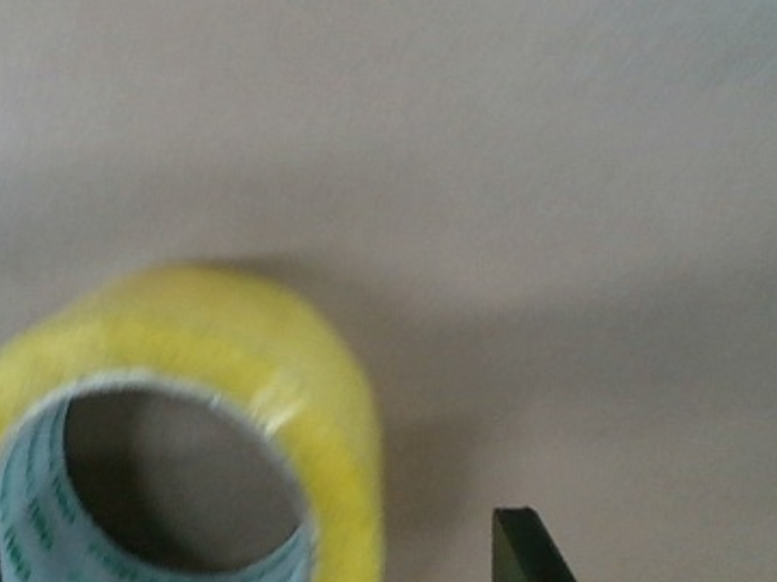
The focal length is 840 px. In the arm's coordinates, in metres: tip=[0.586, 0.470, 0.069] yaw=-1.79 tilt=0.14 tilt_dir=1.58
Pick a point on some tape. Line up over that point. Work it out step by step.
Tape: pixel (260, 390)
Spot straight below the gripper: (296, 401)
Error right in the image ~ 0.000 m
Error up in the image ~ 0.023 m
Image right, in the arm's axes = (cos(yaw), sin(yaw)) = (cos(-1.79), sin(-1.79)) = (-0.217, -0.976)
Image up, in the arm's axes = (-sin(yaw), cos(yaw)) = (0.976, -0.217)
Move = error right * image right + error up * image up = 0.000 * (-0.217, -0.976) + 0.023 * (0.976, -0.217) = (0.022, -0.005) m
Target = tip + move = (0.586, 0.470) + (0.022, -0.005) = (0.608, 0.465) m
Length of the move = sqrt(0.022**2 + (-0.005)**2) = 0.023 m
Lined up before the move (within 0.02 m)? 0.023 >= 0.02, so no
